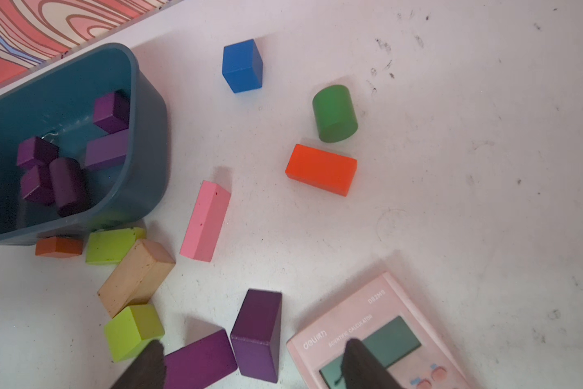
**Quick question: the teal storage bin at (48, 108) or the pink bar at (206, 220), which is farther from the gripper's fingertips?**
the teal storage bin

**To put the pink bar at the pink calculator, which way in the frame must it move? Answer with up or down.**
down

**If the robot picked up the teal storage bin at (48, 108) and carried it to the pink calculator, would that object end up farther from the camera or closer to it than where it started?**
closer

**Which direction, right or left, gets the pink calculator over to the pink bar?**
left

